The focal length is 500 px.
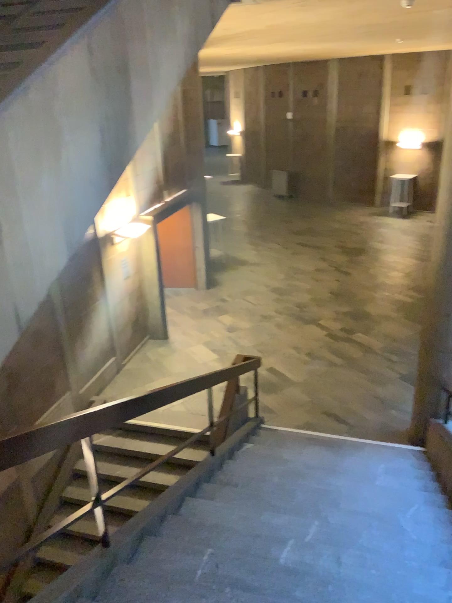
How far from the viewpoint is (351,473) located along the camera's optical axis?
446cm

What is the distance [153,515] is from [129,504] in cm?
17

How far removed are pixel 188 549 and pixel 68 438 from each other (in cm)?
118

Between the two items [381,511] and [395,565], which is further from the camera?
[381,511]

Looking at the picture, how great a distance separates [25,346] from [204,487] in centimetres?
224

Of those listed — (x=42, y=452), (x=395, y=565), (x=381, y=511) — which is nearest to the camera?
(x=42, y=452)

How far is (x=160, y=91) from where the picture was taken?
10.7 feet

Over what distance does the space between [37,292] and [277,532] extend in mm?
2125

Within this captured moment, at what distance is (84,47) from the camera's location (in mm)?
2441

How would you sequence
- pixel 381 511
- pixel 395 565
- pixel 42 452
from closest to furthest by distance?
pixel 42 452 → pixel 395 565 → pixel 381 511

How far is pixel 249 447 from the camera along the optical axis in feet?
16.1

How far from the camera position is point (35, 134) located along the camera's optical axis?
211 cm

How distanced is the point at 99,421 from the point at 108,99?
1714mm

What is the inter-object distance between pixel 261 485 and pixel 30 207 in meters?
2.85

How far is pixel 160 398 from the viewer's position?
2.98 metres

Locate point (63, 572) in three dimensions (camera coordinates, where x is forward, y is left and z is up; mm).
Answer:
(2289, 739, -1270)

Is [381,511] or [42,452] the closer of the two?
[42,452]

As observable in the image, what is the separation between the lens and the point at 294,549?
2.93 meters

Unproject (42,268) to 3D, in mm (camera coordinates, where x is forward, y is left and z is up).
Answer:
(2219, 810, 117)

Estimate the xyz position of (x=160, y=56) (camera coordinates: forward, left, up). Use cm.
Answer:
(318, 41, 151)

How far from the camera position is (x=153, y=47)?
3086 mm

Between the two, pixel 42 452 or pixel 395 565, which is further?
pixel 395 565

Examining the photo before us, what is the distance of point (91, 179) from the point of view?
2598mm
